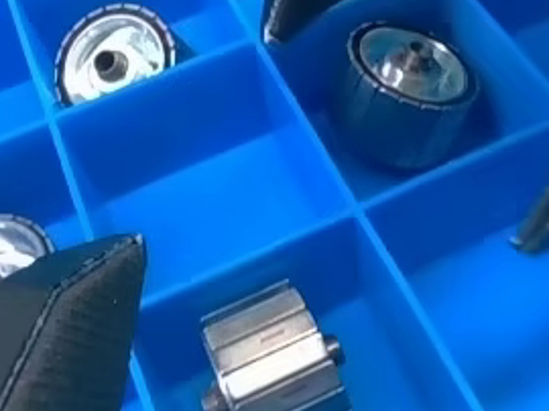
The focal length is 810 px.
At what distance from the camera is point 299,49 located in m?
0.201

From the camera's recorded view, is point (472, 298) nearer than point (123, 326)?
No

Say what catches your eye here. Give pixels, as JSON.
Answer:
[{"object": "shiny ring-shaped roller", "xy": [407, 90]}]

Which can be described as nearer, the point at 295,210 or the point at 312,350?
the point at 312,350

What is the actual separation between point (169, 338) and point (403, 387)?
0.051 meters

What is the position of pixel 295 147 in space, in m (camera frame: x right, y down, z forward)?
(0.005, -0.014, 0.195)

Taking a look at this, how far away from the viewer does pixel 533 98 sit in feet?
0.595

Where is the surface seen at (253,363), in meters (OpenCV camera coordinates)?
(-0.004, 0.029, 0.149)

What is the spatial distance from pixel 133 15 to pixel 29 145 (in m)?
0.047

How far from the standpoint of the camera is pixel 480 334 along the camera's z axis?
177 mm

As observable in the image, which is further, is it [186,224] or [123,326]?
[186,224]

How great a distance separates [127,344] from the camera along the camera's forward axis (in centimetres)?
9.8

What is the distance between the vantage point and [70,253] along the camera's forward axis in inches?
3.73

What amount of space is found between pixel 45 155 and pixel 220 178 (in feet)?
0.147

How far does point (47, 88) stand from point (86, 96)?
1.3cm

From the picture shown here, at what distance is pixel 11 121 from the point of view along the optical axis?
237 millimetres

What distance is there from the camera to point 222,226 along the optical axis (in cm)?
20.3

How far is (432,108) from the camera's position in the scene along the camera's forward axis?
187mm
